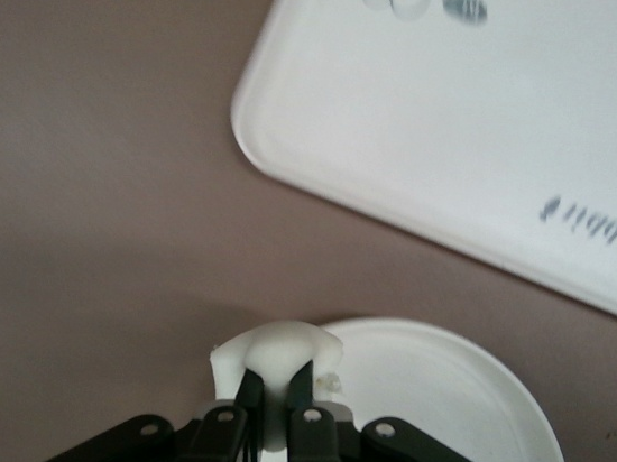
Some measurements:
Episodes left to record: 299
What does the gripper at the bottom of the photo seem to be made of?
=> It seems to be made of black plastic or metal parts held together with screws.
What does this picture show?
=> A black gripper holds a soft-looking white object beside a round white dish, with a white rounded-corner item bearing dark markings on a brownish surface.
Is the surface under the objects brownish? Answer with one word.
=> Yes
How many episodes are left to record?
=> 299 episodes
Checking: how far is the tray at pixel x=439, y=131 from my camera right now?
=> About 250 mm.
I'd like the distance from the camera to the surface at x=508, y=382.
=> About 223 mm.
